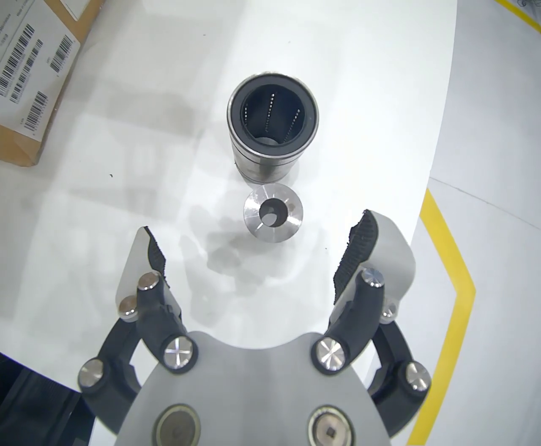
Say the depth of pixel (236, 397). approx. 48 millimeters
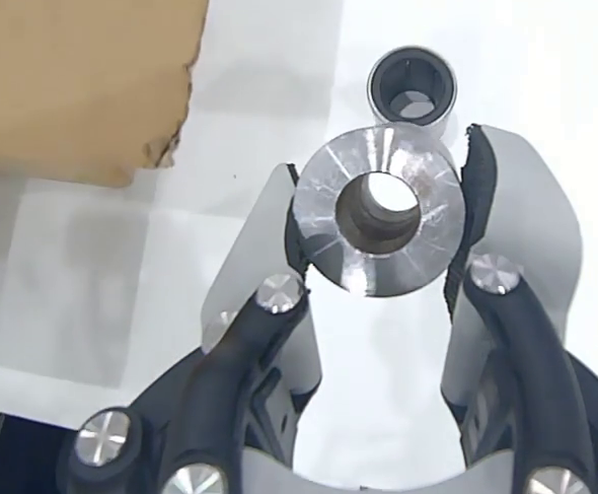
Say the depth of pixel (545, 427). approx. 65 millimeters
